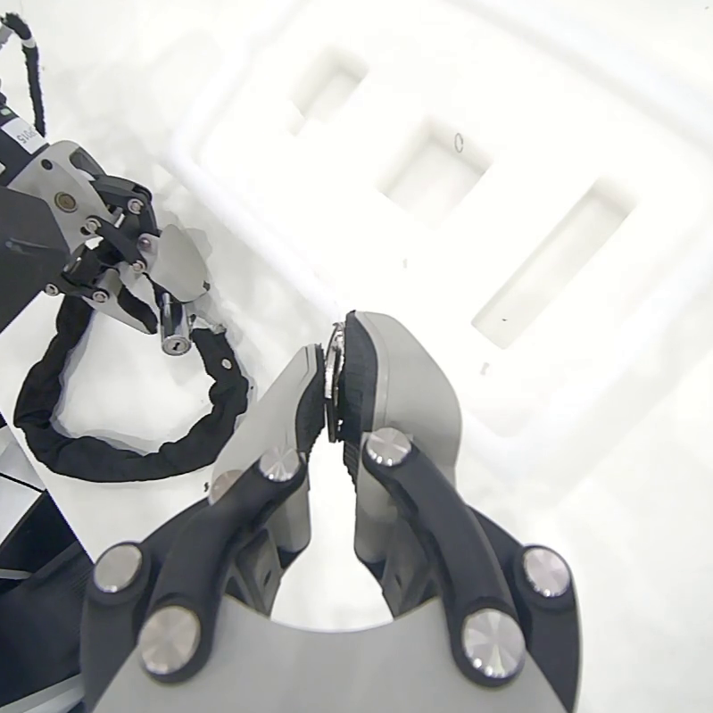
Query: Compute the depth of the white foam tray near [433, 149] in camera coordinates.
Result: Maybe 24.2 cm.
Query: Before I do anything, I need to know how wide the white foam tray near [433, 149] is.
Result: Somewhere near 19.1 cm.
